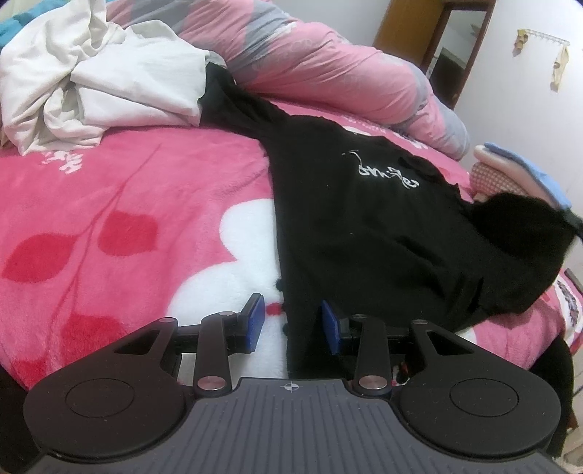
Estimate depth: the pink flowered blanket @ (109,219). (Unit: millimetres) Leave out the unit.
160

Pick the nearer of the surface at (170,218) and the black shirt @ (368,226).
surface at (170,218)

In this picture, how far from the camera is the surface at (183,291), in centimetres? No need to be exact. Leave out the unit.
14

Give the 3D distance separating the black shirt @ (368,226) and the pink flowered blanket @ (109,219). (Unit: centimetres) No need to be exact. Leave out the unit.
21

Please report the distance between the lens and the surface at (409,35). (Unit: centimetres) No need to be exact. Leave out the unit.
185

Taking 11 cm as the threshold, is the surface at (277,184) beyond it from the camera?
Yes

